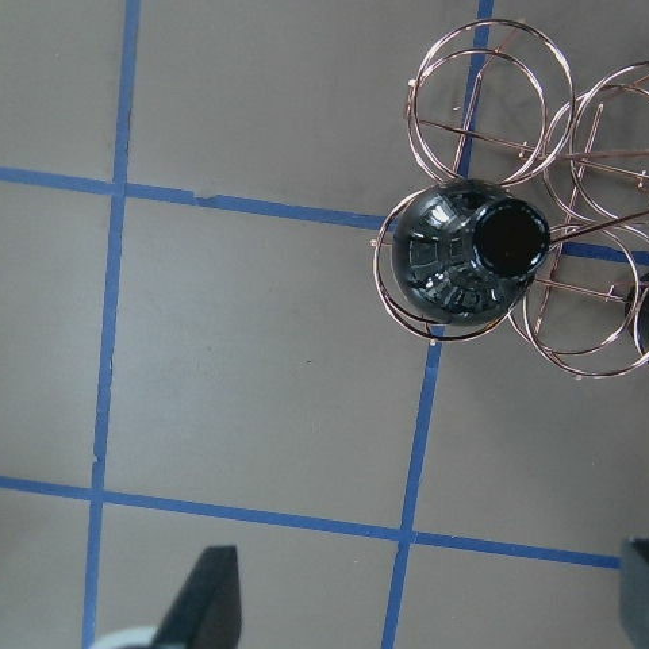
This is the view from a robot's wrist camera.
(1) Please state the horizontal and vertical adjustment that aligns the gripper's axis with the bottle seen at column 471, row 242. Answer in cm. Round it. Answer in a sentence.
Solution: Go 2 centimeters to the right and 8 centimeters up.
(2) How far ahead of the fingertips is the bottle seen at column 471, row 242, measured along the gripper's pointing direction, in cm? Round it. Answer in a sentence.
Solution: The bottle seen at column 471, row 242 is 5 centimeters ahead.
